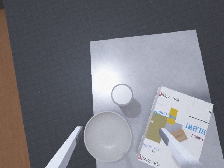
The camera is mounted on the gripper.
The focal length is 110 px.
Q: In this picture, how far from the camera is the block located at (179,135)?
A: Maybe 315 millimetres.
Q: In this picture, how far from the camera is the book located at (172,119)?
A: Maybe 336 millimetres.
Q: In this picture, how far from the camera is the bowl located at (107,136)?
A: Maybe 367 millimetres.
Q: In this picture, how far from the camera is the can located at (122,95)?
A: Maybe 255 millimetres.
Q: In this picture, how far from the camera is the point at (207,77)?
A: Maybe 378 millimetres.
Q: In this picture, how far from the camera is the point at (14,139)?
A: Maybe 1147 millimetres.
